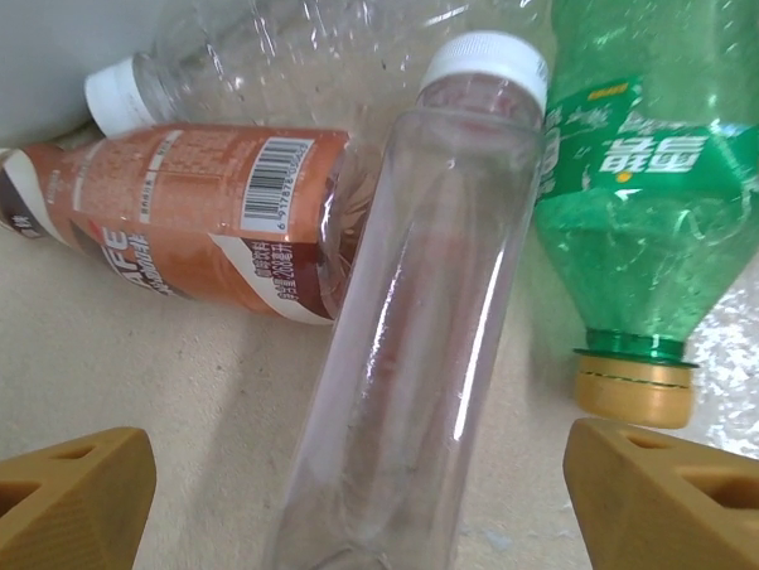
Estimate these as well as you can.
### Of two statements, 'the green bottle near column 648, row 209 is left of the centre' and 'the green bottle near column 648, row 209 is right of the centre', which is false, the first or the second?
A) the first B) the second
A) the first

### If you swept your eyes up from the bottom edge of the picture, which of the green bottle near column 648, row 209 or the plastic bottle near column 373, row 500 would you come to first?
A) the green bottle B) the plastic bottle
B) the plastic bottle

### If the picture were mirrored top-to-bottom, would the plastic bottle near column 373, row 500 then sit nearer the top edge than the green bottle near column 648, row 209?
A) no B) yes
B) yes

### After a horizontal mirror of the image, is the green bottle near column 648, row 209 found to the right or left of the plastic bottle near column 373, row 500?
A) right B) left
B) left

